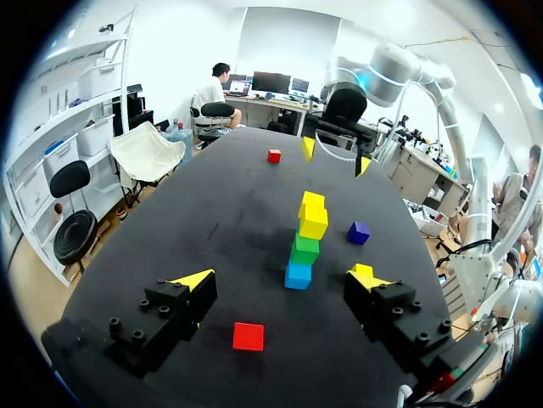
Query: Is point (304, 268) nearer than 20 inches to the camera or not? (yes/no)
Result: Yes.
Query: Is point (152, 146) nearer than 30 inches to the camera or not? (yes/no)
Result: No.
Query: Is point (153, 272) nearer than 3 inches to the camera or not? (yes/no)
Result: No.
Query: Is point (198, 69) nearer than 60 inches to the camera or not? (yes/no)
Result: No.
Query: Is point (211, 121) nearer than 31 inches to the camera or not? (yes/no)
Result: No.
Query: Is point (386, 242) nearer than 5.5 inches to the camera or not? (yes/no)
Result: No.
